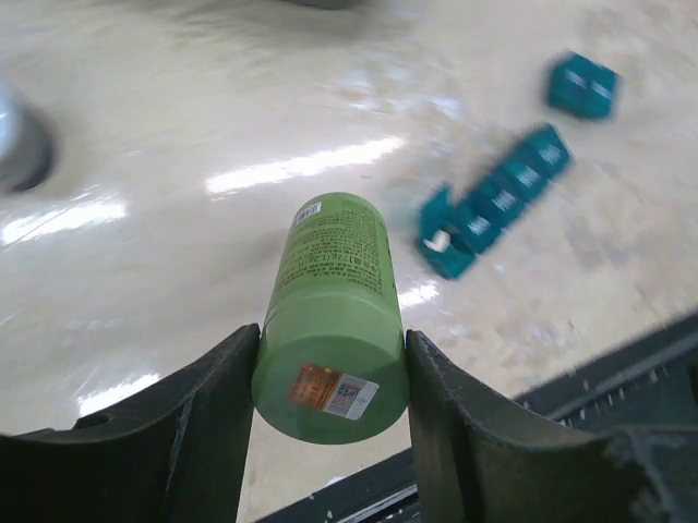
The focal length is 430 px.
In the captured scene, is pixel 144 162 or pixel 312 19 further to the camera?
pixel 312 19

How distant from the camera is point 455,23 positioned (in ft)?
1.041

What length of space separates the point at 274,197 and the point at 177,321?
99mm

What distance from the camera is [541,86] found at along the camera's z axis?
0.345 m

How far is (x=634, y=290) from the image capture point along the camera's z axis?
15.39 inches

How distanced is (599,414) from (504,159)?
0.245 metres

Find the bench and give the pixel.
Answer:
(164, 143)

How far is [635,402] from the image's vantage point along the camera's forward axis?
392 millimetres

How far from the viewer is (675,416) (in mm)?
409

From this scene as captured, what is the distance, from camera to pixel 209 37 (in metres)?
0.262

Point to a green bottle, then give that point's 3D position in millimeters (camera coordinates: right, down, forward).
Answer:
(334, 272), at (-7, 3, 139)

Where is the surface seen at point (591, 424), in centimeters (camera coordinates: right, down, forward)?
(21.0, 14.2, 37.5)

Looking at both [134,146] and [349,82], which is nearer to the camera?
[134,146]

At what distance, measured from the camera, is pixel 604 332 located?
0.382m

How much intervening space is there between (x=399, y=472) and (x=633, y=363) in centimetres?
24.8

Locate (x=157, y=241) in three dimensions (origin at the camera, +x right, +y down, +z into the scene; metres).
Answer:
(-0.120, -0.014, 0.257)

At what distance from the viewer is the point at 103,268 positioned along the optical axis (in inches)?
9.76

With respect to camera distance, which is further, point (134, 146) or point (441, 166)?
point (441, 166)

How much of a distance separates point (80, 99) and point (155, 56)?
0.164 feet
